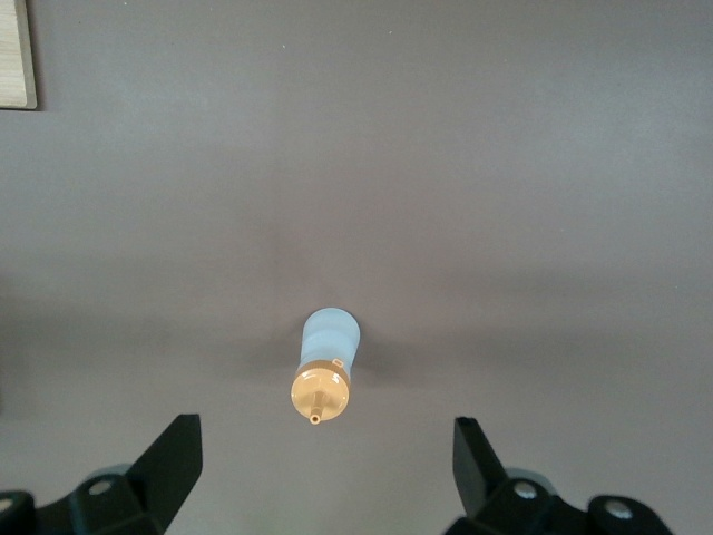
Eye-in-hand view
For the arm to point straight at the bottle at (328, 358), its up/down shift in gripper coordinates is 2.2 in down.
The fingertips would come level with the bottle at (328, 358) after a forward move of 9.8 in.
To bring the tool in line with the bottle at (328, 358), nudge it left.
